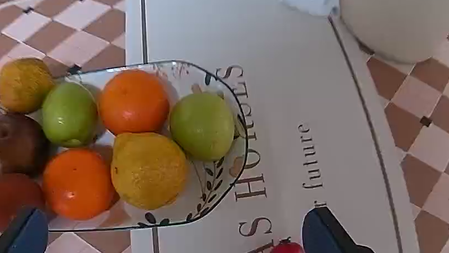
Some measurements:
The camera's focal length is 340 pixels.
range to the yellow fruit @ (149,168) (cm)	25.0
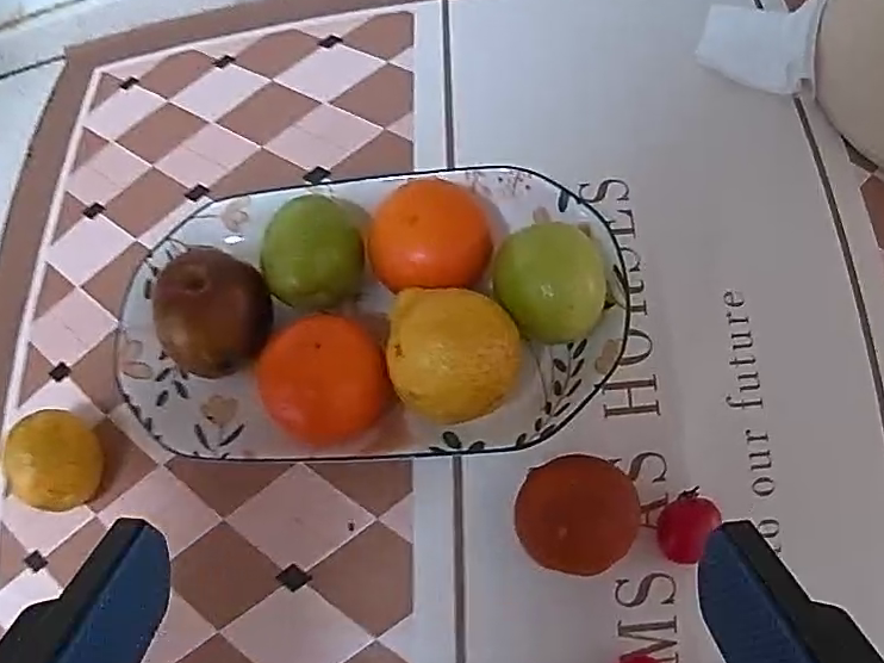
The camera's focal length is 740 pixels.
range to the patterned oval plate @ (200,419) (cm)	38.0
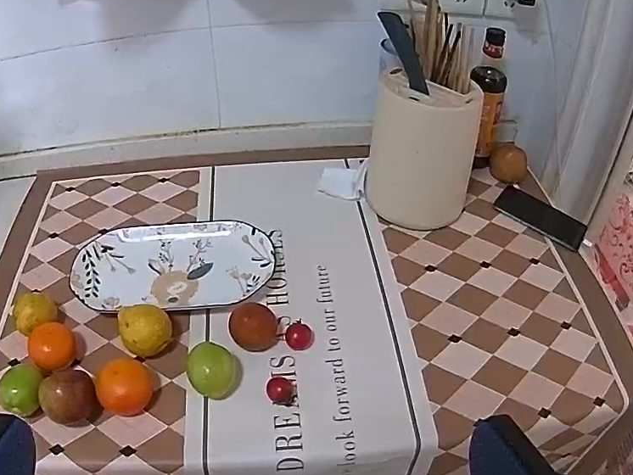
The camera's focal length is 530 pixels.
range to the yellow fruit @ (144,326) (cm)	58.6
